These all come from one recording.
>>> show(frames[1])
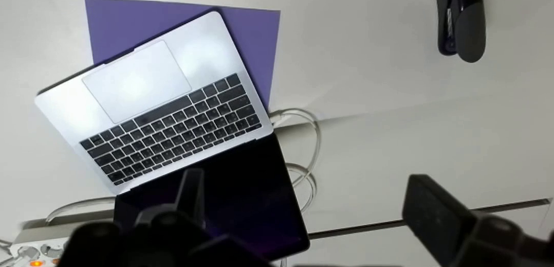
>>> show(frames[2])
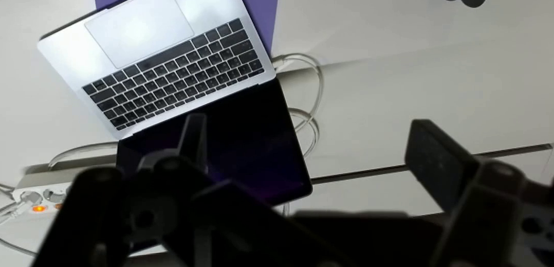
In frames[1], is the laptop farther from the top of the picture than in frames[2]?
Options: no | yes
yes
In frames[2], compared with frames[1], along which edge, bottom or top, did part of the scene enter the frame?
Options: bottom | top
bottom
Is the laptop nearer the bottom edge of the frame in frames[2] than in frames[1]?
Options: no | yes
no
